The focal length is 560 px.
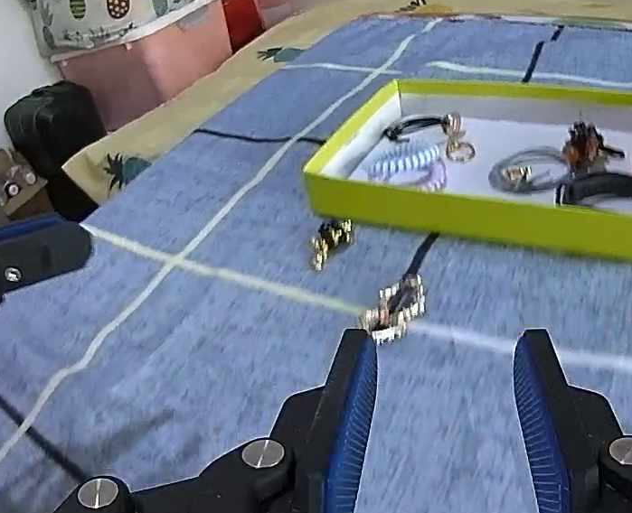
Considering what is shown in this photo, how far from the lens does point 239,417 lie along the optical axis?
0.261m

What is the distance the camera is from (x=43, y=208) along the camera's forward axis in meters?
1.540

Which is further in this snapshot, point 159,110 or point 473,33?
point 159,110

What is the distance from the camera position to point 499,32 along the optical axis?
1.836 ft

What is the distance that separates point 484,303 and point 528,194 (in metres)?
0.097

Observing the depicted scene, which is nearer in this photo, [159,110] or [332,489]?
[332,489]

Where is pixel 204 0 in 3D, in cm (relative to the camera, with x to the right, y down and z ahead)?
(-36.1, -74.0, 151.1)

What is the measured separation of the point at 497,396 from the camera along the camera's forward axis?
23.2 cm

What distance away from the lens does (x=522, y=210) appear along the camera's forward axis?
0.283 metres

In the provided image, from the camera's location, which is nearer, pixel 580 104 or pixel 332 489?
pixel 332 489

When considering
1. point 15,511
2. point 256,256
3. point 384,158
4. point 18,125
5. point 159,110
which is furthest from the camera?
point 18,125

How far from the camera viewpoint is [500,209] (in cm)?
29.0

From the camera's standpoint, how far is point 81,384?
0.995 feet

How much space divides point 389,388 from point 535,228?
12.0 cm

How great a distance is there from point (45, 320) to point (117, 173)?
0.885 meters

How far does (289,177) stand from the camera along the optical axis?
42.4 centimetres

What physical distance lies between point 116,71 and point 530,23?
4.132ft

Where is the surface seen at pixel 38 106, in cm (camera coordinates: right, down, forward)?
(-85.5, -41.7, 148.2)

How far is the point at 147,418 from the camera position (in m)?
0.273

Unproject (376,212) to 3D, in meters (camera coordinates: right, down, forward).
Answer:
(0.037, -0.027, 0.342)

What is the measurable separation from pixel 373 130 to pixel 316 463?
374 millimetres

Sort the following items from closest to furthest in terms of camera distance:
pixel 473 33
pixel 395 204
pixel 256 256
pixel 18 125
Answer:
pixel 395 204 → pixel 256 256 → pixel 473 33 → pixel 18 125

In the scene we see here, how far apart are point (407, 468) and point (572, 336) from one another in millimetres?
102
